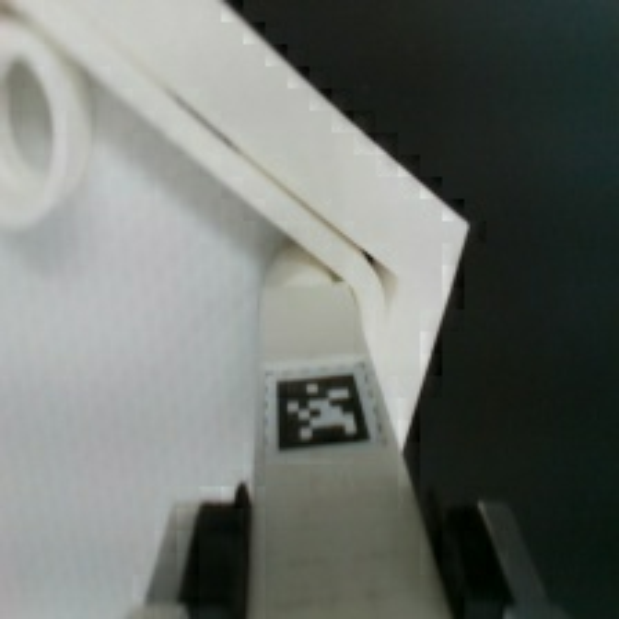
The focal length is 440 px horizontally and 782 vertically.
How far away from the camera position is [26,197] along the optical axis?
0.141 meters

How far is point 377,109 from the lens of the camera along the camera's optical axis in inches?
6.96

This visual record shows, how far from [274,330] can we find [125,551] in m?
0.123

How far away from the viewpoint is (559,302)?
205mm

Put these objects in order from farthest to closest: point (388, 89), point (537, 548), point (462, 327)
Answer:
point (537, 548), point (462, 327), point (388, 89)

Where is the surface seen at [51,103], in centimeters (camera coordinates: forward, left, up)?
(13.5, 8.1, 3.5)

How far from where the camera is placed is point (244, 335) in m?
0.182

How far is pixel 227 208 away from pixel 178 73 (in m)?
0.041

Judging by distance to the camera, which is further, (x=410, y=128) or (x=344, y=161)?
(x=410, y=128)

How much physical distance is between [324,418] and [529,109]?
0.145 metres

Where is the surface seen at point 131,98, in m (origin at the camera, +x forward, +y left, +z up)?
(0.138, 0.057, 0.036)

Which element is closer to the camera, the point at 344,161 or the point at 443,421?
the point at 344,161

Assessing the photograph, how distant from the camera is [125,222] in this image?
16.7cm

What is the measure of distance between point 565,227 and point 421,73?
81mm

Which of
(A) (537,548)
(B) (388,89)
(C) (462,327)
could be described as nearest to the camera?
(B) (388,89)

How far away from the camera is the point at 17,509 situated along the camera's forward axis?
18.0 cm

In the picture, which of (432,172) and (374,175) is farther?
(432,172)

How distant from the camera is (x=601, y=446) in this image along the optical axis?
0.223m

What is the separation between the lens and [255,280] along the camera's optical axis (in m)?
0.179

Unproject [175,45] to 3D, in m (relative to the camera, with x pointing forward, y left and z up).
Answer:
(0.135, 0.043, 0.045)

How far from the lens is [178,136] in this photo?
13.9 cm

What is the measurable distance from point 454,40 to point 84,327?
0.161 meters

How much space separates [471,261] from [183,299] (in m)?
0.124
